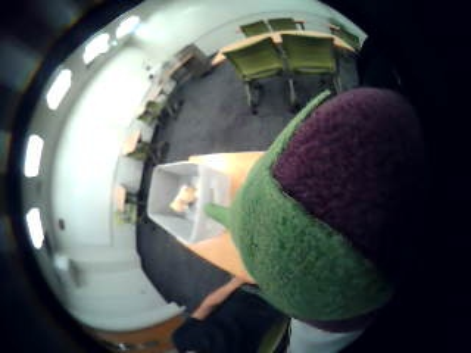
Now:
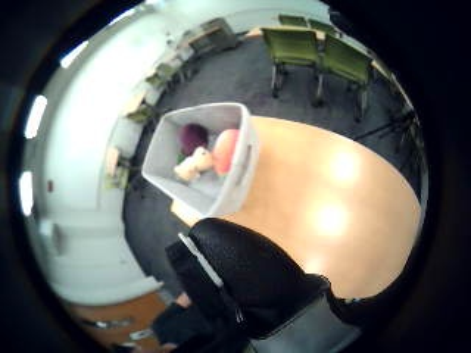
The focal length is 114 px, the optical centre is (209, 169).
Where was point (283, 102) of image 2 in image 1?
[262, 117]
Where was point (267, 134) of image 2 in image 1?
[234, 168]
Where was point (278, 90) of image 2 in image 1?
[256, 106]
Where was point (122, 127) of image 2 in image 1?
[124, 165]
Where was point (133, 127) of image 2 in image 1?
[134, 164]
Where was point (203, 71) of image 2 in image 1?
[188, 101]
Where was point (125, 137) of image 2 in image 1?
[129, 174]
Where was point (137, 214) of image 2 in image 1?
[151, 245]
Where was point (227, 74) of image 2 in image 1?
[209, 100]
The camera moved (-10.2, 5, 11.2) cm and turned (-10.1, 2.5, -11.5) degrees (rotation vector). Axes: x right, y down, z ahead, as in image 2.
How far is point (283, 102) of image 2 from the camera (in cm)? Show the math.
In image 1: (262, 117)
Lens distortion: too large to triangulate
Depth ≈ 105.0 cm
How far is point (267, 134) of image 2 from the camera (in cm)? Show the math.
In image 1: (234, 168)
Lens distortion: too large to triangulate
Depth ≈ 33.8 cm
